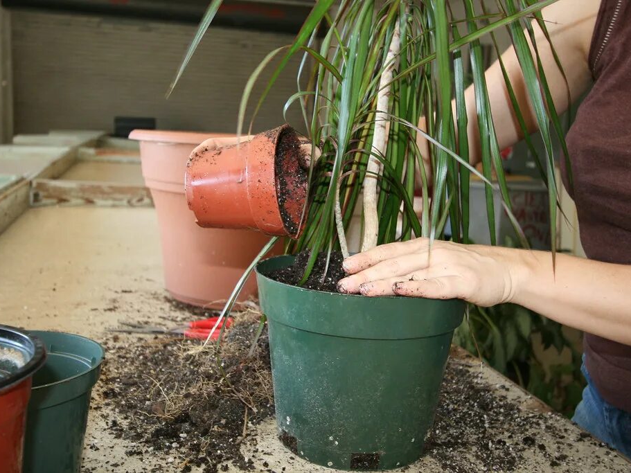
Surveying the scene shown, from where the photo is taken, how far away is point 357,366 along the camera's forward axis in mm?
684

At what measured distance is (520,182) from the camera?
13.3 ft

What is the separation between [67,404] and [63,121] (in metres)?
9.57

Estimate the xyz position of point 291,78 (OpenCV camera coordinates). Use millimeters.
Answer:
(-399, -2593, 9837)

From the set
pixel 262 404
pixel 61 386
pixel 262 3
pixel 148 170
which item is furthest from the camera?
pixel 262 3

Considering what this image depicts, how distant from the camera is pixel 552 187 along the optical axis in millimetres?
668

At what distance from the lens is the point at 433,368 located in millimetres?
719

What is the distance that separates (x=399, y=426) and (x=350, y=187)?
0.33 m

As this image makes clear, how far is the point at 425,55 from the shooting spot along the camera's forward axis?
2.60ft

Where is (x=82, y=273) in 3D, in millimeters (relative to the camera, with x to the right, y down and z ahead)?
(-601, 95, 1531)

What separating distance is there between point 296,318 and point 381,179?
25 centimetres

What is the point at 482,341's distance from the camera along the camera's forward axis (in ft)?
6.26

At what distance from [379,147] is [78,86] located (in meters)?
9.51

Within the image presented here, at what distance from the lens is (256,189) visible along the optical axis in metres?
0.74

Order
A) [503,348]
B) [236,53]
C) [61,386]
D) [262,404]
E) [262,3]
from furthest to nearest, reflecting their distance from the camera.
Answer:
[236,53] > [262,3] > [503,348] > [262,404] > [61,386]

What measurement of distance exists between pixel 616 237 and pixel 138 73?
9.42 m

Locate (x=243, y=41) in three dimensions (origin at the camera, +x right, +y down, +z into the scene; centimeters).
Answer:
(-116, -315, 966)

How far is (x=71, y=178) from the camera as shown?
309 centimetres

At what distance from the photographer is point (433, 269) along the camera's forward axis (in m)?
0.69

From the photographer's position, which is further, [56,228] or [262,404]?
[56,228]

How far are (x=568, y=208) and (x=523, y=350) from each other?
228 cm

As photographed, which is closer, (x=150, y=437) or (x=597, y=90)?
(x=150, y=437)

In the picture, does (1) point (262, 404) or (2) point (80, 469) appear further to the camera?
(1) point (262, 404)
